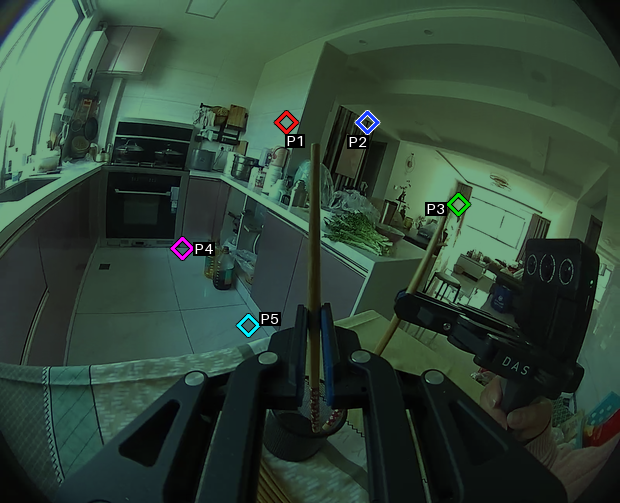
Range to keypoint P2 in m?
3.66 m

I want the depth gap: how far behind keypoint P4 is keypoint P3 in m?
3.91 m

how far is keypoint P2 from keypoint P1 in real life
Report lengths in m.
2.43 m

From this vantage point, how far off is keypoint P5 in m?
1.51 m

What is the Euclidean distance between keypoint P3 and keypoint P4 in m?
7.04 m

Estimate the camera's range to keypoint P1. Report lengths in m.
1.85 m

